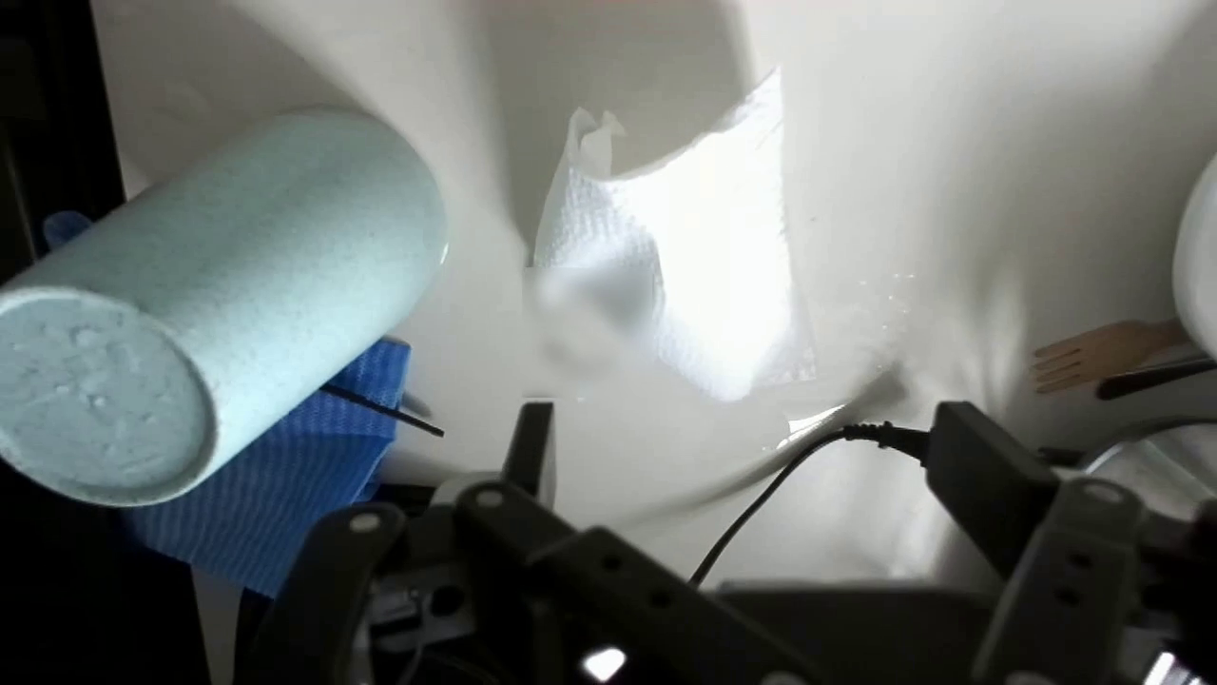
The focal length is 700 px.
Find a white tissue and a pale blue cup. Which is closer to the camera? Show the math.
White tissue: pixel (707, 286), depth ≈ 30.8 cm
Pale blue cup: pixel (201, 310), depth ≈ 15.3 cm
Compare the depths: 15.3 < 30.8
Answer: pale blue cup
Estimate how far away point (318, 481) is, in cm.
33.1
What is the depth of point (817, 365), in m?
0.327
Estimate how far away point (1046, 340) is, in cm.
32.2
